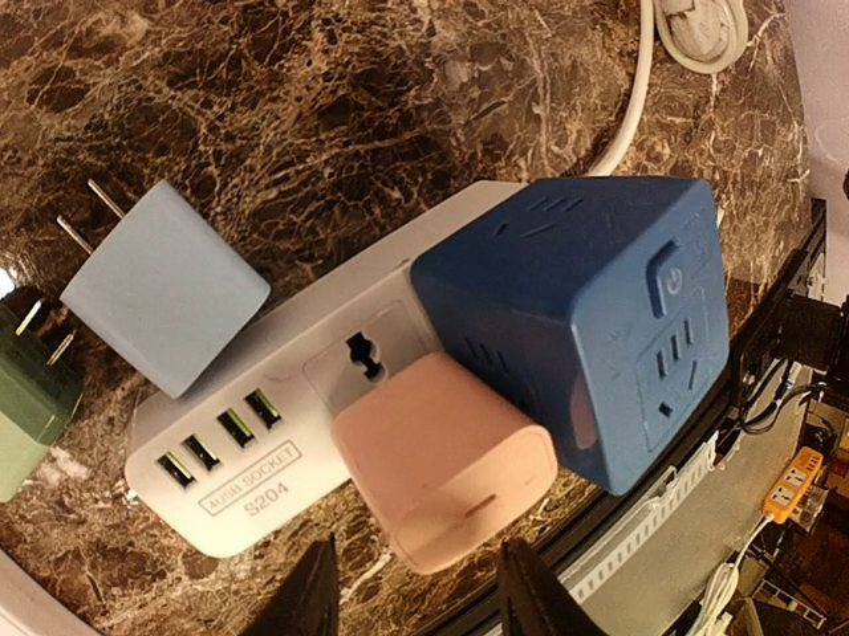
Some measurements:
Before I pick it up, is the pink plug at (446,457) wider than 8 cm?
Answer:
no
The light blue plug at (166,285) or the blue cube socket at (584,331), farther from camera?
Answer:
the light blue plug
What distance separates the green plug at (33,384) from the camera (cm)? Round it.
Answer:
around 9 cm
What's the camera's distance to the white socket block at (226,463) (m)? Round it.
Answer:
around 0.12 m
